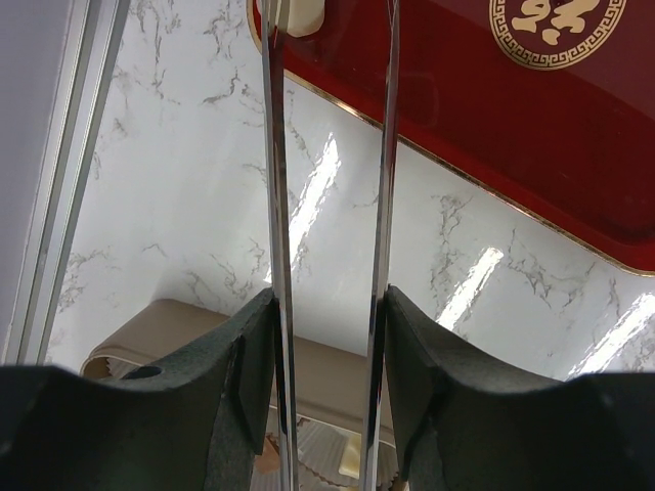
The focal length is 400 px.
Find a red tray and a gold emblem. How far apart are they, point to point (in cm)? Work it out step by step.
Red tray: pixel (539, 115), depth ≈ 18.6 cm
Gold emblem: pixel (544, 35), depth ≈ 17.6 cm
Offset in the image plane ≈ 3.2 cm
Depth offset = 18.6 - 17.6 = 1.0 cm
Straight-line distance = √(offset in the image plane² + depth offset²) = √(3.2² + 1.0²) = 3.4 cm
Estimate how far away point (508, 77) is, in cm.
18.4
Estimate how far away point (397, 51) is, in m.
0.187
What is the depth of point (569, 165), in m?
0.191
